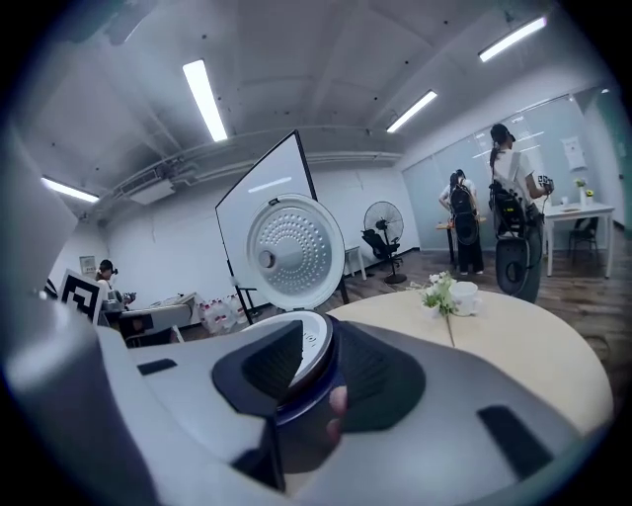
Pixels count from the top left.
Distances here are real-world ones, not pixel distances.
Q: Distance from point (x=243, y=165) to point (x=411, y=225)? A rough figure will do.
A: 4.4 m
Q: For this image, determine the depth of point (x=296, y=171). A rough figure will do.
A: 0.7 m
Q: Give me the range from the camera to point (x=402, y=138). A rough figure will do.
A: 3.2 m
